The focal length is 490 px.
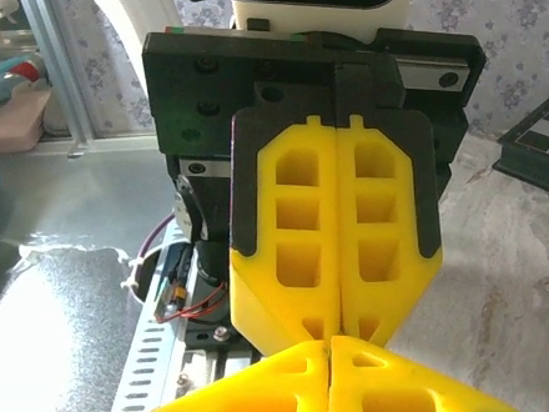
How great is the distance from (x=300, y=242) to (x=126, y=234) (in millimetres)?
505

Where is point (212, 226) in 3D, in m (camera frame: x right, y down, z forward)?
(-0.051, 0.017, 0.421)

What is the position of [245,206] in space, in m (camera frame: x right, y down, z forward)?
(-0.007, 0.000, 0.114)

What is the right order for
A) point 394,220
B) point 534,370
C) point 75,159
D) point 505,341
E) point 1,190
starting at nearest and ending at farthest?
point 394,220 → point 534,370 → point 505,341 → point 1,190 → point 75,159

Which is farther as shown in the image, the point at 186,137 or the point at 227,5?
the point at 227,5

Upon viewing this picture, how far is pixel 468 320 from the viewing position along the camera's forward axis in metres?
0.44

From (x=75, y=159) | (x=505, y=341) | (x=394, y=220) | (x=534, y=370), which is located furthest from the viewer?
(x=75, y=159)

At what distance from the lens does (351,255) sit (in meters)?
0.11

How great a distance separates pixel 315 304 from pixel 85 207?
0.58 meters

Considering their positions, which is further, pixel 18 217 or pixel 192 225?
pixel 18 217

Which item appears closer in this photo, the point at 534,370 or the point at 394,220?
the point at 394,220

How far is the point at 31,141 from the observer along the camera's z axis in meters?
0.76

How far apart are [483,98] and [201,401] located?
0.76 metres

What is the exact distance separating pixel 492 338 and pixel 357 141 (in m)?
0.37

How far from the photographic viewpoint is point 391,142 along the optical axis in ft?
0.40

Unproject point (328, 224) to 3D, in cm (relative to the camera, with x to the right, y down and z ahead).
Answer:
(1.3, 0.4, 11.4)

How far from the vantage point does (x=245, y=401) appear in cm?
7.4

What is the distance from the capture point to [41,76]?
0.94 metres

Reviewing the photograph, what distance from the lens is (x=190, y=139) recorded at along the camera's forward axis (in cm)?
15.7

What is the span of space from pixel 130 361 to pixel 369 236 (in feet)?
1.29

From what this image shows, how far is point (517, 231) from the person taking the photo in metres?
0.53

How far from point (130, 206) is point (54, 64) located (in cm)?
24.8

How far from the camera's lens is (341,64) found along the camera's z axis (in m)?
0.13
